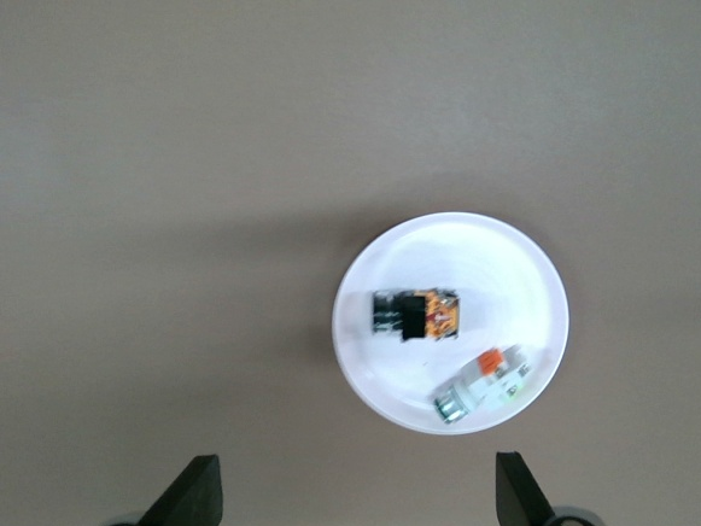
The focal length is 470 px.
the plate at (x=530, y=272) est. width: 7 inches
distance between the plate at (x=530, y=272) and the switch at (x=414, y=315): 4 inches
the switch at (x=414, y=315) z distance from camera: 14 inches
